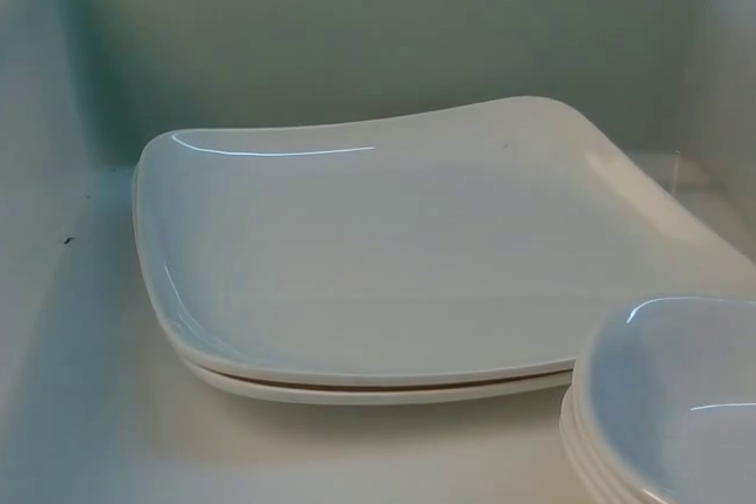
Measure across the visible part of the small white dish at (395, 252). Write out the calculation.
Real size ≈ 23.9 cm
Edges: (144, 274), (696, 219)
Size in pixels = √((696 - 144)² + (274 - 219)²) = 555 px
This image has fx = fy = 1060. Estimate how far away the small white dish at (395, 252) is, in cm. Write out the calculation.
Depth = focal length · real size / size in pixels = 1060 · 23.9 / 555 = 45.6 cm
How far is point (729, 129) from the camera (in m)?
0.530
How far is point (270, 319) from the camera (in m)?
0.435
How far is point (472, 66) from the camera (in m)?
0.584
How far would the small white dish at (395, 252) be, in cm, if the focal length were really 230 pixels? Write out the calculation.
Depth = focal length · real size / size in pixels = 230 · 23.9 / 555 = 9.9 cm
